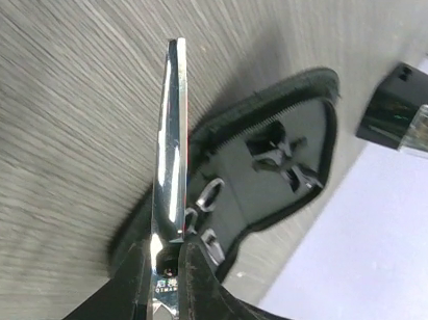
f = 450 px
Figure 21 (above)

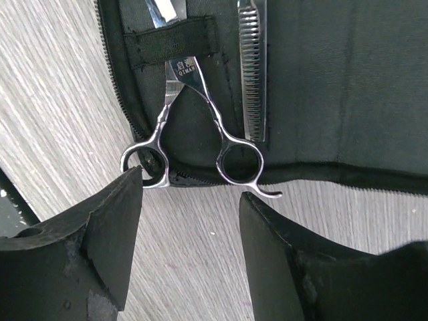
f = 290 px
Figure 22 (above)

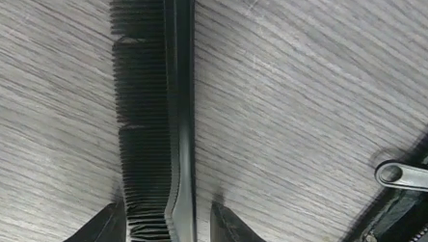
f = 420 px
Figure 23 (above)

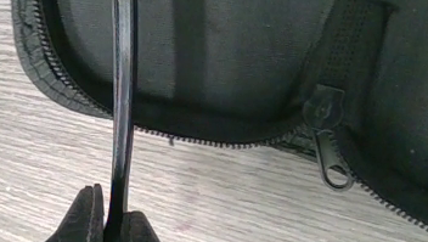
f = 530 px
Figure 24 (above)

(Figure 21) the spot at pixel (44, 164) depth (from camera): 176 mm
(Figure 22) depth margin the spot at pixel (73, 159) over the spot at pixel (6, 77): 24 mm
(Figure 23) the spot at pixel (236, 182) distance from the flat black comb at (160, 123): 36 mm
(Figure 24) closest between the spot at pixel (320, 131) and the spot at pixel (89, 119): the spot at pixel (320, 131)
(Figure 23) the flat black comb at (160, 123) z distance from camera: 127 mm
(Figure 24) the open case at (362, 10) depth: 147 mm
